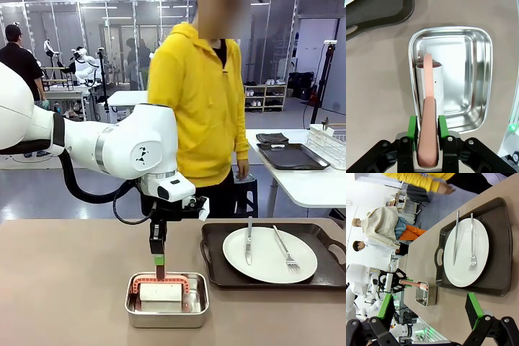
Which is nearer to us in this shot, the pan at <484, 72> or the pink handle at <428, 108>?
That would be the pink handle.
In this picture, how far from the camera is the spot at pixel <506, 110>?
About 30.2 cm.
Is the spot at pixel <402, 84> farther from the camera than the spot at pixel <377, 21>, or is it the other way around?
The farther one is the spot at pixel <402, 84>.
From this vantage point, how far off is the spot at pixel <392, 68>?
The spot at pixel <392, 68> sits about 23.2 cm away.
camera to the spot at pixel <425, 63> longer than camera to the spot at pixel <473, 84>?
no
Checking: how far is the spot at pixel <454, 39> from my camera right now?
It's roughly 22.4 cm from the lens.
